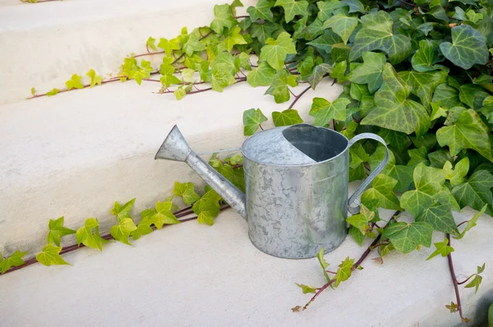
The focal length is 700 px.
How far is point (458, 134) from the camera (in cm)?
96.3
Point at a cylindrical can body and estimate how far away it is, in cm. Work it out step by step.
Position in the image: (297, 206)
Edges: (248, 219), (347, 193)
Size in the image = sqrt((347 - 248)^2 + (219 - 193)^2) = 102 px
Real size: about 13.0 cm
Distance from the camera = focal length * real size / size in the image = 700 * 13.0 / 102 = 89.2 cm
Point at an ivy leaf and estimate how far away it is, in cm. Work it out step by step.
Position in the image: (397, 107)
Edges: (384, 66), (417, 135)
Size in the image = sqrt((417 - 384)^2 + (135 - 66)^2) = 76 px
Real size: about 10.5 cm
Distance from the camera = focal length * real size / size in the image = 700 * 10.5 / 76 = 96.7 cm
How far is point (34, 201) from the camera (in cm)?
93.7
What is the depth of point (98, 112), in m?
1.10
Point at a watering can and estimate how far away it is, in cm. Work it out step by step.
Position in the image: (287, 186)
Edges: (157, 155), (357, 206)
Size in the image = sqrt((357 - 157)^2 + (206 - 155)^2) = 206 px
Real size: about 26.6 cm
Distance from the camera = focal length * real size / size in the image = 700 * 26.6 / 206 = 90.4 cm
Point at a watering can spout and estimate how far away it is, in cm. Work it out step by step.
Position in the image: (201, 169)
Edges: (165, 139), (246, 208)
Size in the image = sqrt((246 - 165)^2 + (208 - 139)^2) = 106 px
Real size: about 13.9 cm
Distance from the camera = focal length * real size / size in the image = 700 * 13.9 / 106 = 91.8 cm
